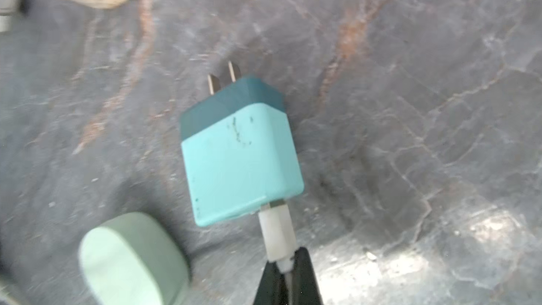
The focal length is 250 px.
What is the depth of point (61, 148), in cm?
17.7
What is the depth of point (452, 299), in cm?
10.9
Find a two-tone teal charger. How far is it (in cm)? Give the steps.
Position in the image: (242, 169)
Edge pixels: (222, 89), (252, 212)
Span in pixels = √((252 − 222)² + (212 − 89)²) = 127 px
Real span ≈ 4.5 cm
Distance = focal length × real span / span in pixels = 250 × 4.5 / 127 = 8.9 cm
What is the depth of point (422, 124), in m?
0.11
